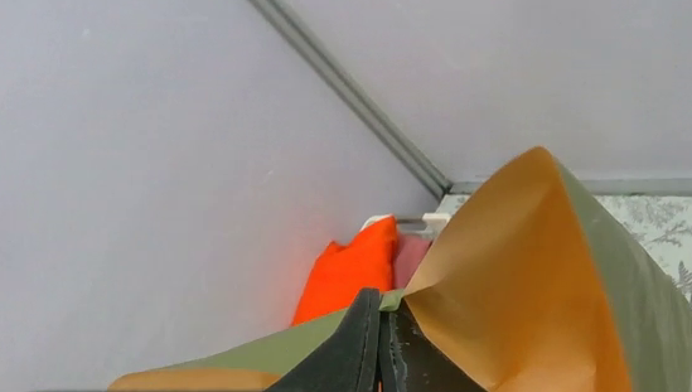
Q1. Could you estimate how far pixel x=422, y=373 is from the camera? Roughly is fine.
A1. 3 inches

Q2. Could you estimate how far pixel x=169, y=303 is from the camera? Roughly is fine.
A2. 31 inches

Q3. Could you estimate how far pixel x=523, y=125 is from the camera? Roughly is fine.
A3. 30 inches

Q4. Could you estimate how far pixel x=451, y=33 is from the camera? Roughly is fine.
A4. 27 inches

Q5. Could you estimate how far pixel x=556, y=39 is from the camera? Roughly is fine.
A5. 24 inches

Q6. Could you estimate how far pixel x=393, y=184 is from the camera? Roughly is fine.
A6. 39 inches

